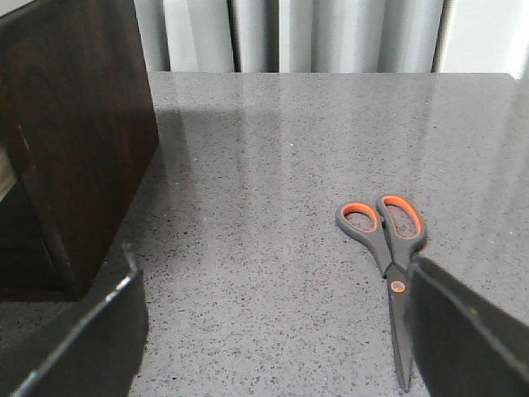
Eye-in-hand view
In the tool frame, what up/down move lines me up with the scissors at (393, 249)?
Down 12.2 cm

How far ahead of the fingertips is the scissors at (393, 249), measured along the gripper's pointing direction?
22.7 cm

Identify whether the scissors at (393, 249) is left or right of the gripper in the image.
Right

